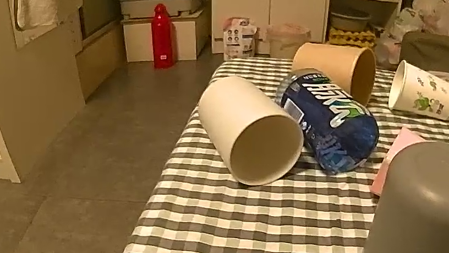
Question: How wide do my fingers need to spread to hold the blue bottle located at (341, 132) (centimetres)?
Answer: 5.7

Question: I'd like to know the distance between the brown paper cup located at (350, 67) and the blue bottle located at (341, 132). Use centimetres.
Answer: 12.8

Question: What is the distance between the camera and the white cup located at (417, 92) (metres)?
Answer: 0.404

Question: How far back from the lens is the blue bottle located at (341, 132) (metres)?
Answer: 0.287

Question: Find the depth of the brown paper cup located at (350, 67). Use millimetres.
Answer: 376

